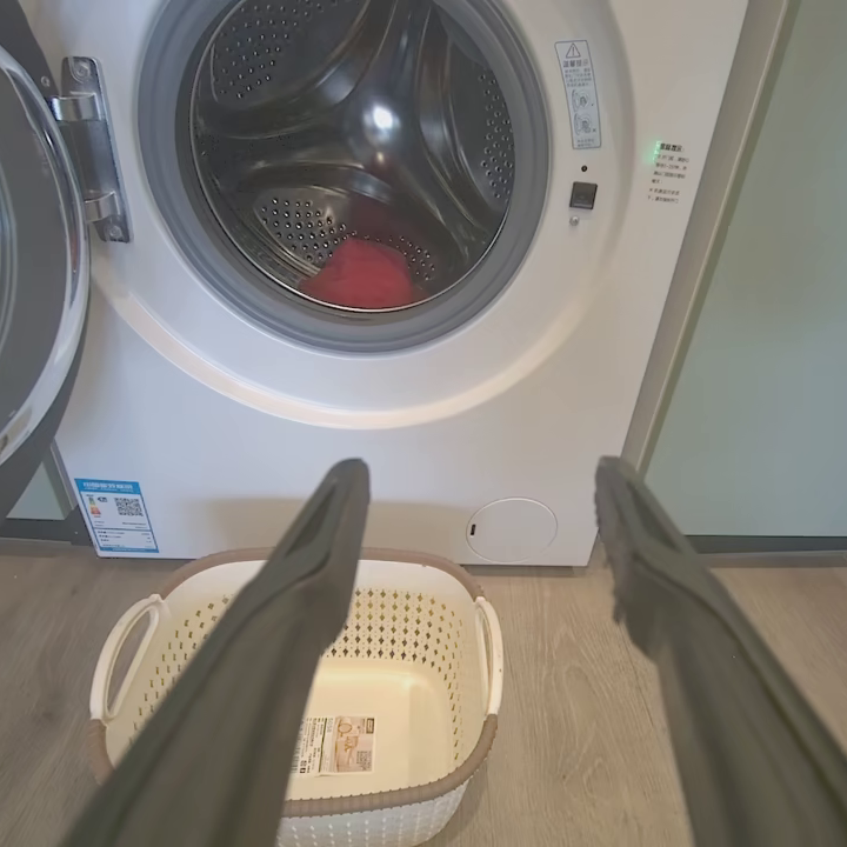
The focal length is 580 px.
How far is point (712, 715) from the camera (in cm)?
6.3
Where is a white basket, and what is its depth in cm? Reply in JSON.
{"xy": [138, 624], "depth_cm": 49.0}
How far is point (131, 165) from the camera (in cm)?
47.0
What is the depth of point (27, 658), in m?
0.607
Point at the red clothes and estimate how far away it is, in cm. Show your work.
Position in the image: (357, 274)
Opposite edges: (356, 308), (361, 239)
Size in the image = sqrt((361 - 356)^2 + (308 - 239)^2) = 69 px
Actual size: about 6.6 cm
Distance = focal length * actual size / size in the image = 580 * 6.6 / 69 = 55.5 cm
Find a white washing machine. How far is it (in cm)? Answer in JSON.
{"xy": [409, 388], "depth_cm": 60.9}
